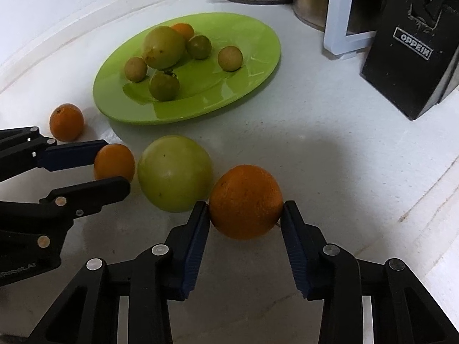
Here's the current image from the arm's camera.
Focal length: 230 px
Turn this picture upside down. Is the small orange @ x=246, y=198 then on the right or left of the black knife block @ x=419, y=57?
Answer: Right.
Which way should the wrist camera pan, right or left, to bring the black knife block @ x=419, y=57 to the middle of the image?
Answer: Right.
In standard image pixel coordinates, would the check x(the small orange @ x=246, y=198) < x(the big green fruit @ x=174, y=168) pass?
Answer: No.
